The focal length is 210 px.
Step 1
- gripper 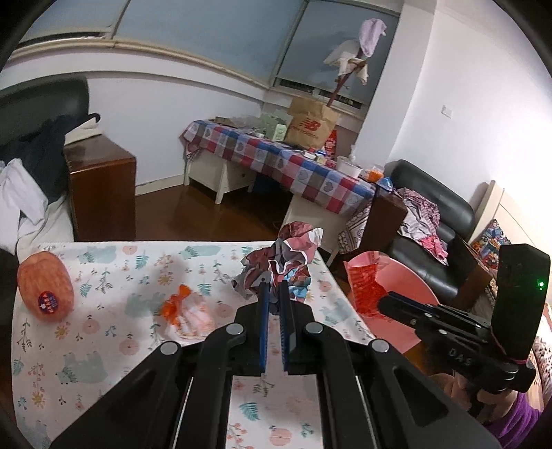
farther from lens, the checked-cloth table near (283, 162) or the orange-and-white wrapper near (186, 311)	checked-cloth table
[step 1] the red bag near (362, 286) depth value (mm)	186
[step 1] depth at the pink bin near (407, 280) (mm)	447
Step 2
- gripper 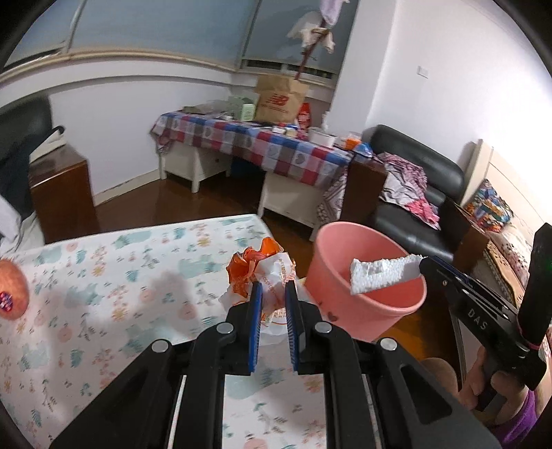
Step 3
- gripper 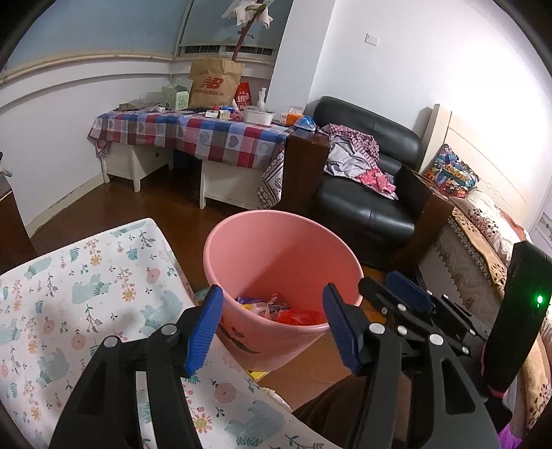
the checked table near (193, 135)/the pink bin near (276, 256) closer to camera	pink bin
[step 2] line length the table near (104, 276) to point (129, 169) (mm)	1355
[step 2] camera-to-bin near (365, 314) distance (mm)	260
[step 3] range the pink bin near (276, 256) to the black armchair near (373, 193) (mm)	818
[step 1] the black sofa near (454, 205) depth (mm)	1136
